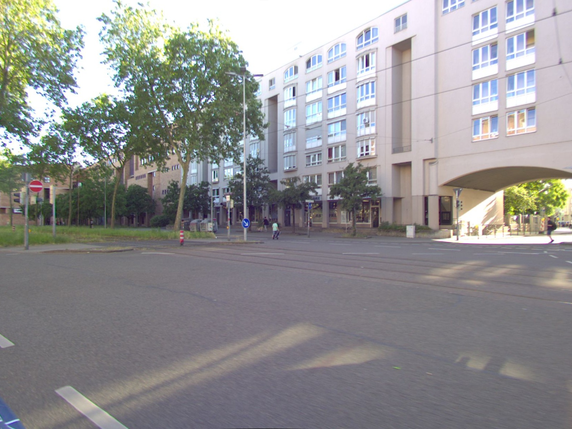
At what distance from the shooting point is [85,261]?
11.9m

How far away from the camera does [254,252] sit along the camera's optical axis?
1533 cm

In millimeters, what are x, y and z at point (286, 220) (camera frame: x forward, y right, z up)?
(48195, 8, -765)

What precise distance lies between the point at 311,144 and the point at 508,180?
65.1 ft

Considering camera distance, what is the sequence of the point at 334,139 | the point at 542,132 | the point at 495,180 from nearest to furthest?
the point at 542,132 < the point at 495,180 < the point at 334,139

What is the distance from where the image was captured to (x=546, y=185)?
56849 millimetres

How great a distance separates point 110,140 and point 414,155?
93.9 ft

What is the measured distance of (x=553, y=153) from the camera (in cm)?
2501

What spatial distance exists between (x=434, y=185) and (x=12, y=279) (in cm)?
2968

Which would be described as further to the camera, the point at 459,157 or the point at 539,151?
the point at 459,157

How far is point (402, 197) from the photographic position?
34817mm

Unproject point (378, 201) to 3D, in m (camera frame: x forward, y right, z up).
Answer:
(37.20, 9.45, 1.26)

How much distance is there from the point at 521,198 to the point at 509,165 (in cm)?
1792

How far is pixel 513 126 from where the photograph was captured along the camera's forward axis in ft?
92.0

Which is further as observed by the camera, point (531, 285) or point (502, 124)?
point (502, 124)

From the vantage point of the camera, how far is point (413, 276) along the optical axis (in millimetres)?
9030

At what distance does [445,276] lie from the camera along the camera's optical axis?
360 inches

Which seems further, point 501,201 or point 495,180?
point 501,201

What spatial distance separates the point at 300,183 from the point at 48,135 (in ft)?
104

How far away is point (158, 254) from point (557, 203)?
60338 mm

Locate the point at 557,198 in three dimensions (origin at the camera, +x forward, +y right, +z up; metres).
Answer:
(58.44, 42.53, 2.47)

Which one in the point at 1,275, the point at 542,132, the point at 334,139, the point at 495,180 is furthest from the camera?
the point at 334,139

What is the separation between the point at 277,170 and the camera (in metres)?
45.7
